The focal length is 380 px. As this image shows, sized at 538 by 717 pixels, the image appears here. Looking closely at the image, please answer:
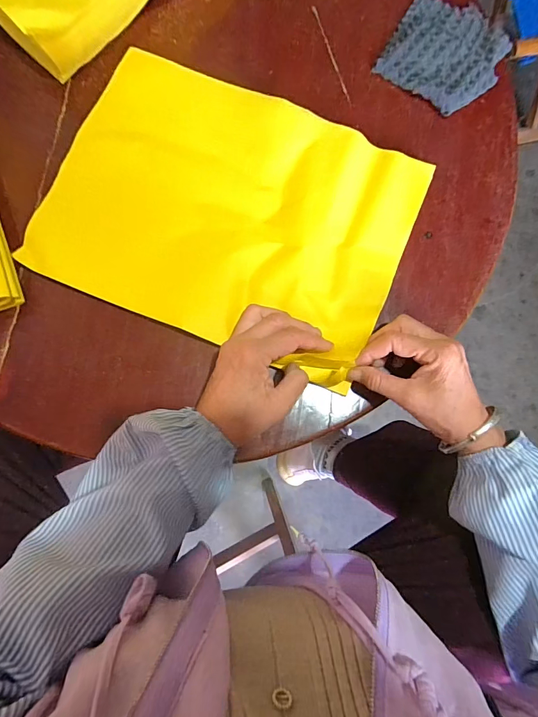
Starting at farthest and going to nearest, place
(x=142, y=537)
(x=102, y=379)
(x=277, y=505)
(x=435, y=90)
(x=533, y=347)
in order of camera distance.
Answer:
(x=533, y=347), (x=277, y=505), (x=435, y=90), (x=102, y=379), (x=142, y=537)

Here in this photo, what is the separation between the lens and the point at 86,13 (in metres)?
0.387

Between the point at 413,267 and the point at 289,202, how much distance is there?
0.151 meters

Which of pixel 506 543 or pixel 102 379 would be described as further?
pixel 102 379

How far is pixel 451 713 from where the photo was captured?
0.614 feet

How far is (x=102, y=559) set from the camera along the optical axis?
10.35 inches

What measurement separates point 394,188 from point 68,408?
40.5 cm

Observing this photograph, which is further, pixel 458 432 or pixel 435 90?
pixel 435 90

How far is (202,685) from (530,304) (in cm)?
107.3

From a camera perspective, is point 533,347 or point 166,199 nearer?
point 166,199

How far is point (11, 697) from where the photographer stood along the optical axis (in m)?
0.204

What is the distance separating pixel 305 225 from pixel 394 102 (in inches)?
7.57

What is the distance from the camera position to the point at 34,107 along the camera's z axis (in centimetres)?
41.8

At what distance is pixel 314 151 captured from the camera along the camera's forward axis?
1.302 ft

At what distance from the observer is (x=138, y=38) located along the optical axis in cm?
43.4

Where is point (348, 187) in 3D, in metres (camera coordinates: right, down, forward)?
(0.084, -0.179, 0.395)

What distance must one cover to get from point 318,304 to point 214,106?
24.2 centimetres

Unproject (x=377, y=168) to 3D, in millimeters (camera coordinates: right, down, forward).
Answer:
(116, -202, 403)

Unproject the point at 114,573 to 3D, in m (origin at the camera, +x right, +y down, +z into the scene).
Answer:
(-0.105, 0.148, 0.257)

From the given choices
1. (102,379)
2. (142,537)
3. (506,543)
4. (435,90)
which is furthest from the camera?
(435,90)

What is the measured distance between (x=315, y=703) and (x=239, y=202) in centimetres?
41.2

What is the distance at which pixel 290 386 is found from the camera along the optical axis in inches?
13.03

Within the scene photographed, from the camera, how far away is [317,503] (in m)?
0.858
